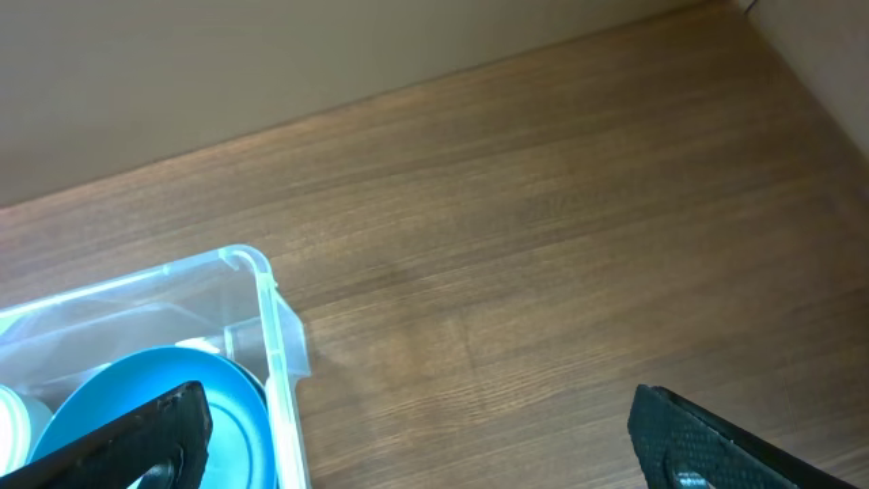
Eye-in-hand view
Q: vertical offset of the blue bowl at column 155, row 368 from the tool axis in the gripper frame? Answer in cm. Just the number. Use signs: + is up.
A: -18
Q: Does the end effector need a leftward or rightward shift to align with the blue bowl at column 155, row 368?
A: left
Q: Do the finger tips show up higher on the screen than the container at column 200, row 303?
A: no
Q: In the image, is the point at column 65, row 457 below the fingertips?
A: yes
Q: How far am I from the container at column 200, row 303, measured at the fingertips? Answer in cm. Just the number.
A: 34
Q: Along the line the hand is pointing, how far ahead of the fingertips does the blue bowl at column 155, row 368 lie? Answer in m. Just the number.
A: 0.22
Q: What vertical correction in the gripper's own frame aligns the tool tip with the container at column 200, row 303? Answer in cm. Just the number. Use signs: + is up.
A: -13
